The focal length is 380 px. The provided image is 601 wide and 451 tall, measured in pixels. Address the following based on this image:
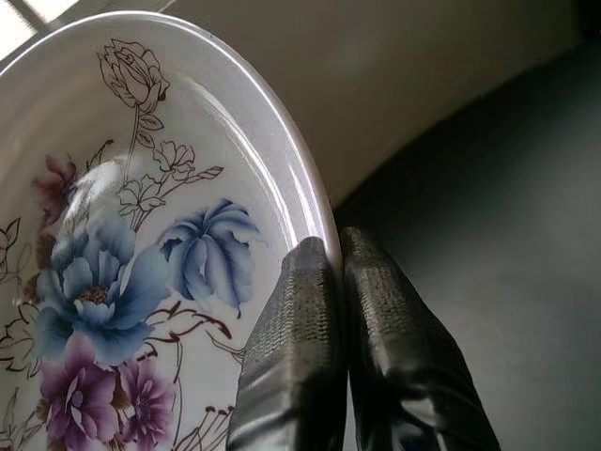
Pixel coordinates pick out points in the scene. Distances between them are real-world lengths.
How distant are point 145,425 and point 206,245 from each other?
6.7cm

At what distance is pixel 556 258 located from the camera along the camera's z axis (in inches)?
9.41

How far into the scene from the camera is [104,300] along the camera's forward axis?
0.484ft

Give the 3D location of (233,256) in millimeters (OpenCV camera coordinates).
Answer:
(-22, 12, 127)

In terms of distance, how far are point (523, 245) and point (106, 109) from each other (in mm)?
264

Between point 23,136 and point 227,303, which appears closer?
point 227,303

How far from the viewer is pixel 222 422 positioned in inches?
4.84

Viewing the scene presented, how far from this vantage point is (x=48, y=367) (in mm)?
155

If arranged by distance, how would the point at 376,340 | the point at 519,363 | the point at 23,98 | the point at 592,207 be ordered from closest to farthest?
the point at 376,340, the point at 23,98, the point at 519,363, the point at 592,207

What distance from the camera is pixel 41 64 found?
14.7cm

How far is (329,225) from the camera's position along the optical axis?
0.285 ft

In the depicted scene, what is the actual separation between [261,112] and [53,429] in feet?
0.484

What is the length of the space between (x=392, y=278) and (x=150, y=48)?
0.117 m

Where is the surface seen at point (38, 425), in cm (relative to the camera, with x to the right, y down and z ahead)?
(-10.5, 8.1, 15.2)

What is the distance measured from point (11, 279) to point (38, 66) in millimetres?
92

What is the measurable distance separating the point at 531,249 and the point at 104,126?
10.38 inches

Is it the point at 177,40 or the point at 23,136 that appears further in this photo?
the point at 23,136

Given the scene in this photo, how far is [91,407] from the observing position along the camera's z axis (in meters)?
0.144

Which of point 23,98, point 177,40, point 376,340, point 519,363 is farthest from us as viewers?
point 519,363

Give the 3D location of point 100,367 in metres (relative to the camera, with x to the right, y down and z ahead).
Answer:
(-0.076, 0.056, 0.145)

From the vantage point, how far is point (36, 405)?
15.4 cm

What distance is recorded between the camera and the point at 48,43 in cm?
14.2

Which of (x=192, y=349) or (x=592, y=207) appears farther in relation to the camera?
(x=592, y=207)
